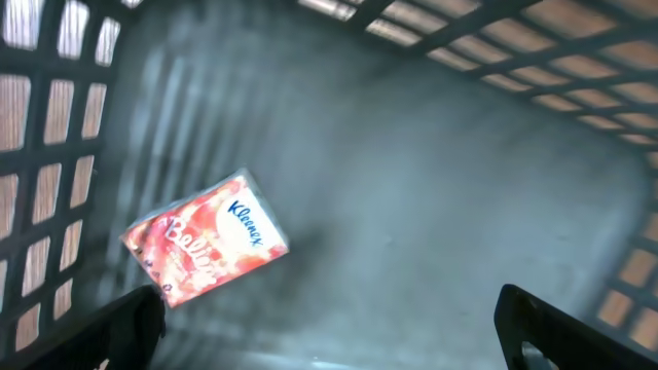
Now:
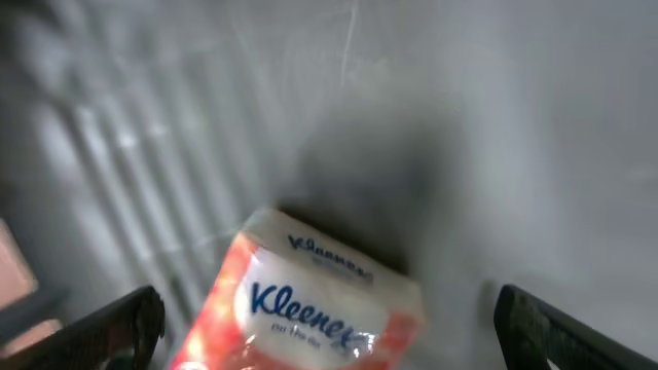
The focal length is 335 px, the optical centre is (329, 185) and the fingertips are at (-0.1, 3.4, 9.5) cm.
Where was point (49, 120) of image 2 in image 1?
[157, 55]
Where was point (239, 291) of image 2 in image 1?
[227, 199]
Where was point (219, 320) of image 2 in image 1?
[210, 206]
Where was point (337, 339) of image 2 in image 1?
[253, 240]
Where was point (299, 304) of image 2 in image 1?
[248, 218]
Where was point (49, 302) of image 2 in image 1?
[95, 146]
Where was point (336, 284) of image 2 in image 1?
[267, 219]
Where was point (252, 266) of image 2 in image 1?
[239, 192]
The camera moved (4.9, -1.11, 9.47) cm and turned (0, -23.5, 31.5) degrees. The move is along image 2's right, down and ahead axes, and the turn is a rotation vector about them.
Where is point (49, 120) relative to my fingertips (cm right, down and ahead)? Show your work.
Match in image 1: (157, 55)
Lens distortion: small
Corrected for the turn = (157, 55) rotated by (0, 23.5, -31.5) degrees = (267, 133)
Shift in x = 267 − 49 = 218 px
Pixels from centre = 267 − 329 = -62 px
Depth = (focal length × move right − pixels from centre × move ahead) / shift = (335 × 4.9 − (-62) × 9.47) / 218 = (1641.5 − (-587.14)) / 218 = 2228.64 / 218 = 10.2 cm
Right of the camera = (x − centre x) × depth / focal length = (49 − 329) × 10.2 / 335 = -8.5 cm
Down from the camera = (y − centre y) × depth / focal length = (120 − 185) × 10.2 / 335 = -2.0 cm
From the fingertips = (right, down, depth) − fingertips = (-8.5, -2.0, 10.2) − (-0.1, 3.4, 9.5) = (-8.4, -5.4, 0.7) cm
Between the fingers? no
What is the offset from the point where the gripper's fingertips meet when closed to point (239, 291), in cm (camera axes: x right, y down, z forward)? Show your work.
Match in image 1: (227, 199)
Lens distortion: small
Corrected for the turn = (227, 199) rotated by (0, 23.5, -31.5) degrees = (382, 212)
Shift in x = 382 − 239 = 143 px
Pixels from centre = 382 − 329 = 53 px
Depth = (focal length × move right − pixels from centre × move ahead) / shift = (335 × 4.9 − 53 × 9.47) / 143 = (1641.5 − 501.91) / 143 = 1139.59 / 143 = 8.0 cm
Right of the camera = (x − centre x) × depth / focal length = (239 − 329) × 8.0 / 335 = -2.1 cm
Down from the camera = (y − centre y) × depth / focal length = (291 − 185) × 8.0 / 335 = 2.5 cm
From the fingertips = (right, down, depth) − fingertips = (-2.1, 2.5, 8.0) − (-0.1, 3.4, 9.5) = (-2.0, -0.9, -1.5) cm
Between the fingers? maybe
